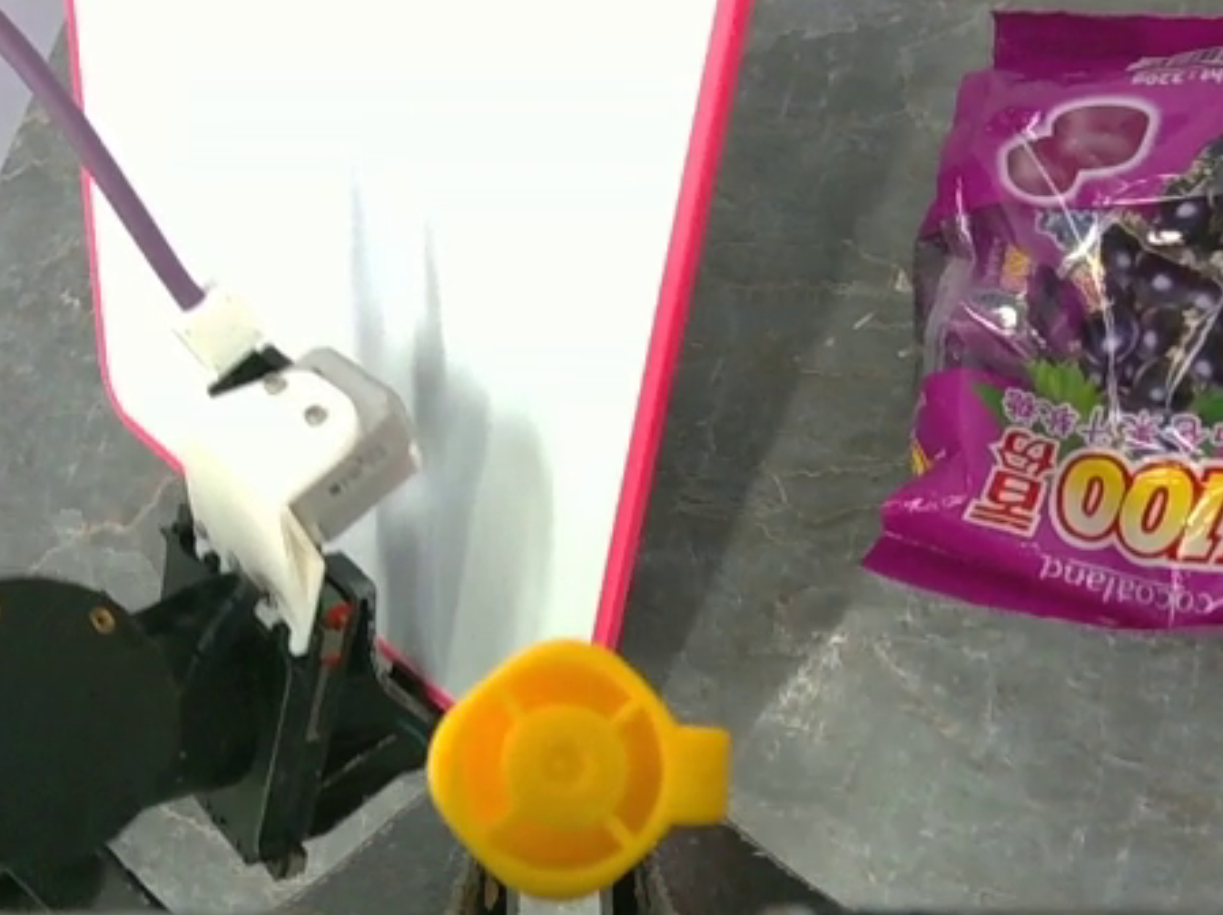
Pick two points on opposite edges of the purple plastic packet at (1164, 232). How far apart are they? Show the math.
Physical size ≈ 16.5 cm
Edge pixels: (1156, 628), (1169, 20)
Size in the image = sqrt((1169 - 1156)^2 + (628 - 20)^2) = 608 px
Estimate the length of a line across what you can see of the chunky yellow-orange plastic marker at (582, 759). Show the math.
Physical size ≈ 1.9 cm
Edge pixels: (455, 833), (665, 711)
Size in the image = sqrt((665 - 455)^2 + (833 - 711)^2) = 243 px
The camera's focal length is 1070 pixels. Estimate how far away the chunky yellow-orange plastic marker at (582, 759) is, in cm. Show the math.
Distance = focal length * physical size / size in the image = 1070 * 1.9 / 243 = 8.4 cm
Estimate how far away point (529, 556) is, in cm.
31.9
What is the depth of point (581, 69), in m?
0.250
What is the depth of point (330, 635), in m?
0.299
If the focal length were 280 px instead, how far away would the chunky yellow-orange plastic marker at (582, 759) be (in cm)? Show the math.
Distance = focal length * physical size / size in the image = 280 * 1.9 / 243 = 2.2 cm
